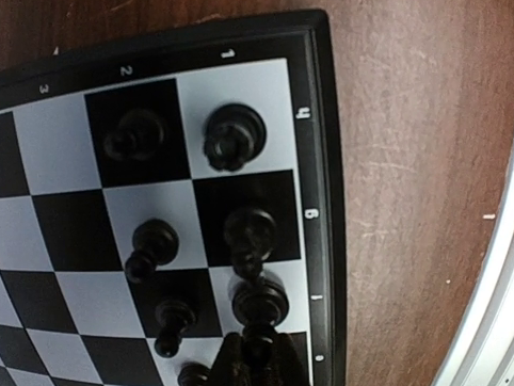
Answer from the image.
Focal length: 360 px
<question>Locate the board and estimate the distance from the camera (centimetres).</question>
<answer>[52, 143], 11.0cm</answer>
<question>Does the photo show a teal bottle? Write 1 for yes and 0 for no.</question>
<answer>0</answer>
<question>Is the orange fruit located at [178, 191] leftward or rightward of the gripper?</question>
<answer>not in view</answer>
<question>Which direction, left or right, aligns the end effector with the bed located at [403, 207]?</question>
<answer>not found</answer>
